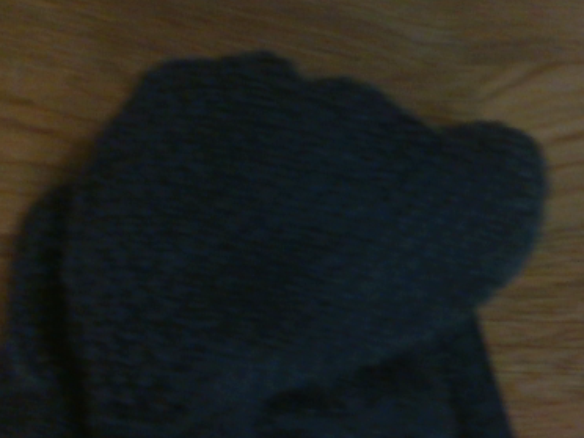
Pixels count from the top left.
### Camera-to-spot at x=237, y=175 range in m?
about 0.255 m

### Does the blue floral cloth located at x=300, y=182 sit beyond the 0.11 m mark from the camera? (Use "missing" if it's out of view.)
missing

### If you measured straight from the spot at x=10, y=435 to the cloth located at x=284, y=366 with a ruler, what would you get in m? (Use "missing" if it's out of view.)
about 0.087 m

